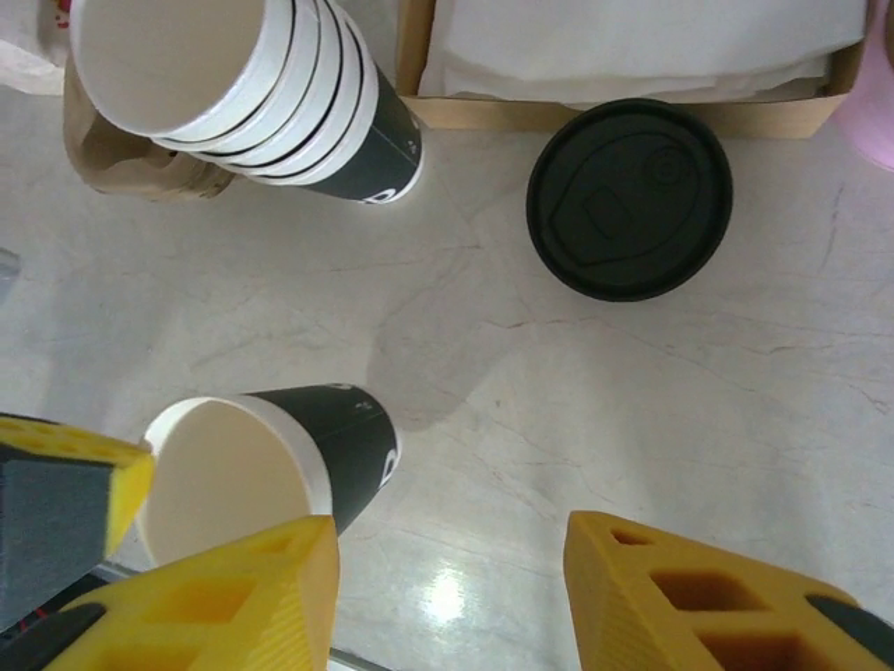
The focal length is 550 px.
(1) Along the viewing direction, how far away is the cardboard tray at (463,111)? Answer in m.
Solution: Looks like 0.303 m.
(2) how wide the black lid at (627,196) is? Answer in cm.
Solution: 8.7 cm
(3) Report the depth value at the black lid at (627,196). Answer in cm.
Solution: I'd say 23.4 cm.
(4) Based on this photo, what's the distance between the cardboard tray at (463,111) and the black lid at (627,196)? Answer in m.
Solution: Close to 0.116 m.
